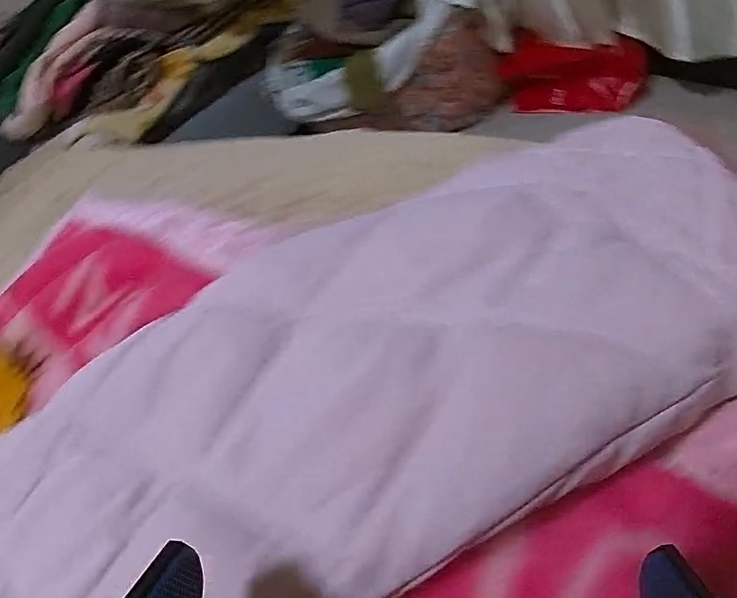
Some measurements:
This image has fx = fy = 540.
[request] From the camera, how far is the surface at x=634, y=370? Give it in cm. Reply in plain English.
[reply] Measured from the camera, the surface at x=634, y=370 is 12.6 cm away.
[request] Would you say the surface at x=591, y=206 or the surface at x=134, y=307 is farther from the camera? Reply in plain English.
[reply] Comparing the surface at x=591, y=206 with the surface at x=134, y=307, the object at greater depth is the surface at x=134, y=307.
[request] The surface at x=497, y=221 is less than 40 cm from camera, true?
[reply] Yes
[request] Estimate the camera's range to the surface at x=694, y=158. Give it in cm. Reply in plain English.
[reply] In this image, the depth of the surface at x=694, y=158 is roughly 18.1 cm.
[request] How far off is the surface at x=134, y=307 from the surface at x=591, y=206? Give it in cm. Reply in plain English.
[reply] The straight-line distance between the surface at x=591, y=206 and the surface at x=134, y=307 is 24.4 cm.
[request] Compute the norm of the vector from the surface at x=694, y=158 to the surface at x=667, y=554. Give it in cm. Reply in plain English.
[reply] As the crow flies, the surface at x=694, y=158 to the surface at x=667, y=554 is 16.0 cm.
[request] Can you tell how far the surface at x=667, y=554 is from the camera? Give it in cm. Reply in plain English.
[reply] Measured from the camera, the surface at x=667, y=554 is 8.6 cm away.
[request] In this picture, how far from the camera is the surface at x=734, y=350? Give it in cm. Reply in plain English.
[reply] Looking through the camera, the surface at x=734, y=350 is about 12.8 cm away.
